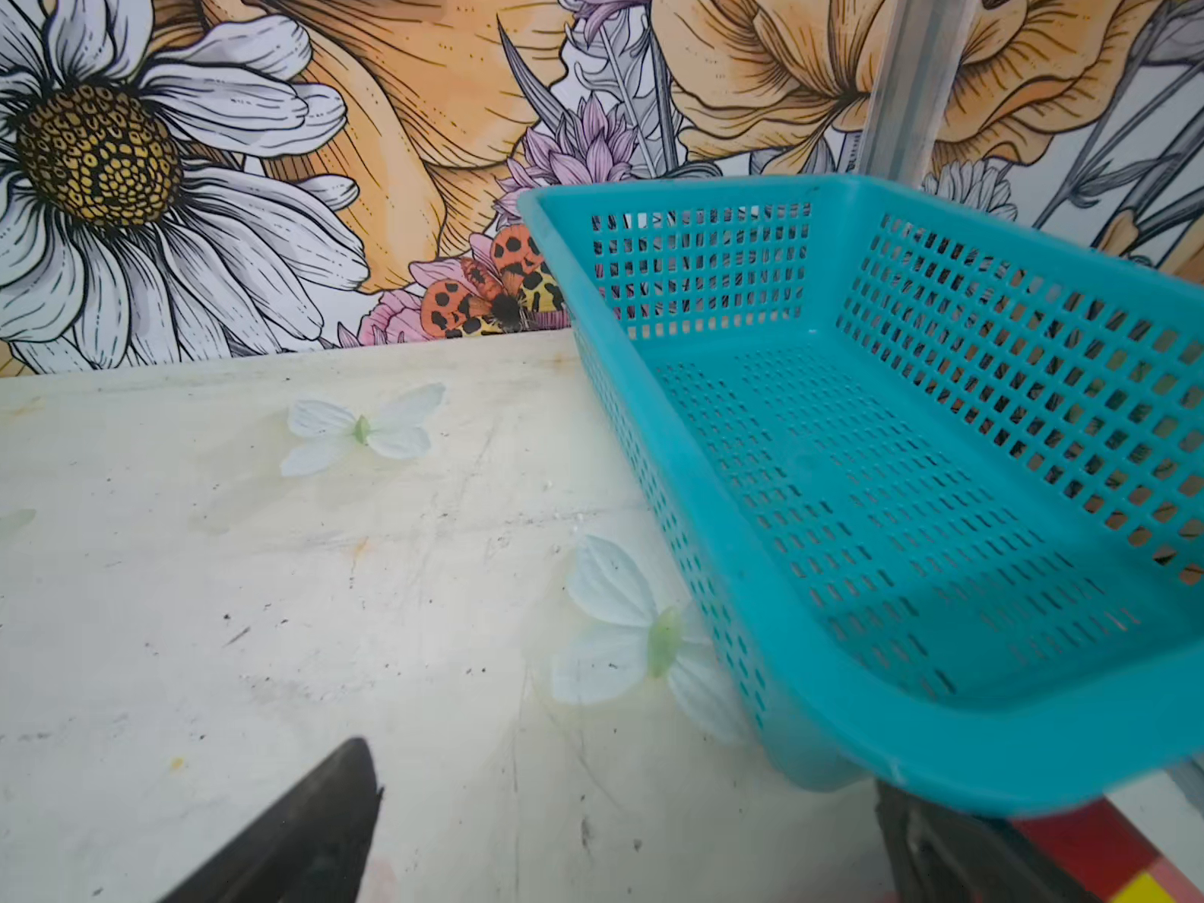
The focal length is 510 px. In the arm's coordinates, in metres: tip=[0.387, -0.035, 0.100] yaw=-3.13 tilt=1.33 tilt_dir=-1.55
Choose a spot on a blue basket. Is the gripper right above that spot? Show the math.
Blue basket: pixel (1003, 473)
Going straight down, the gripper lands at: (632, 901)
Gap right in the picture ≈ 0.207 m
Gap up in the picture ≈ 0.173 m
Picture right, in the arm's axes = (cos(yaw), sin(yaw)) = (cos(-3.13), sin(-3.13)) = (-1.000, -0.012)
Picture up, in the arm's axes = (-sin(yaw), cos(yaw)) = (0.012, -1.000)
Move = gap right × picture right + gap up × picture up = 0.207 × (-1.000, -0.012) + 0.173 × (0.012, -1.000) = (-0.205, -0.175) m
Goal = tip + move = (0.387, -0.035) + (-0.205, -0.175) = (0.182, -0.210) m
Length of the move = √((-0.205)² + (-0.175)²) = 0.270 m
Lined up (within 0.02 m)? 0.270 ≥ 0.02, so no
